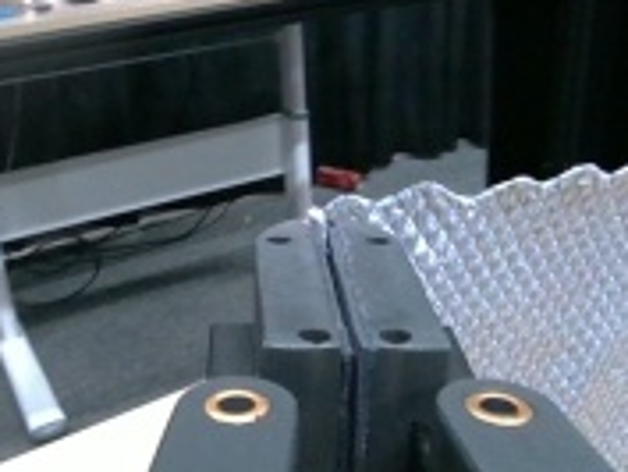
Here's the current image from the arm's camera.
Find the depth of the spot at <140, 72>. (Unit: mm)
Roughly 1918 mm.

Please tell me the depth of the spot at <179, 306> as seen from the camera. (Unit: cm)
Roughly 176 cm.

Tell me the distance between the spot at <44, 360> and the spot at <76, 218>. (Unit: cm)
Roughly 31 cm.

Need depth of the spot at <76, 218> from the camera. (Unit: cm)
Roughly 162 cm.

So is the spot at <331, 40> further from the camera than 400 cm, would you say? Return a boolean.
False

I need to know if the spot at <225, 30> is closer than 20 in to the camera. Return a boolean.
False

